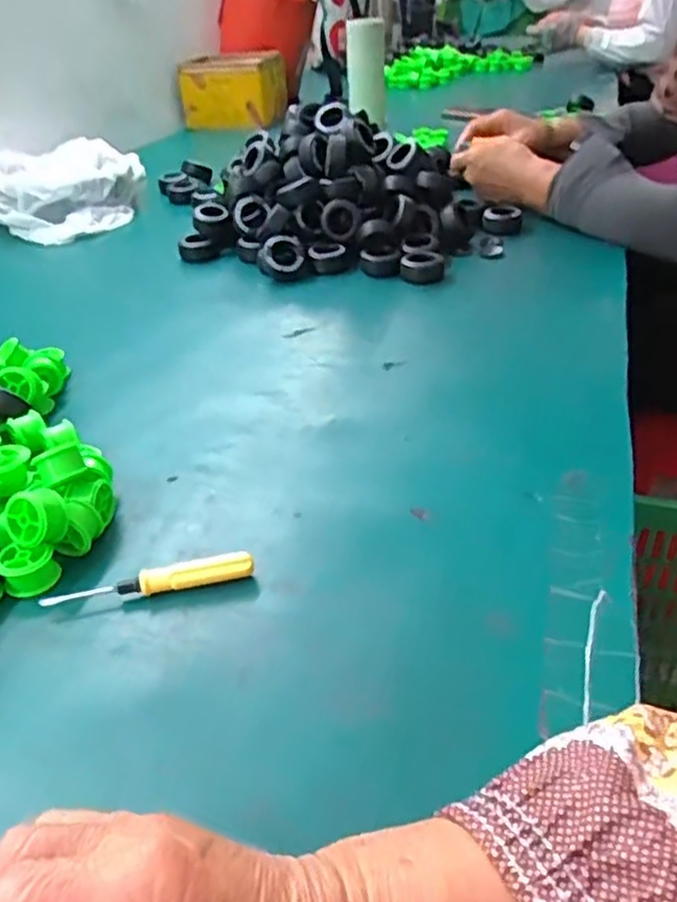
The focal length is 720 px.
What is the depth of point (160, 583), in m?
0.43
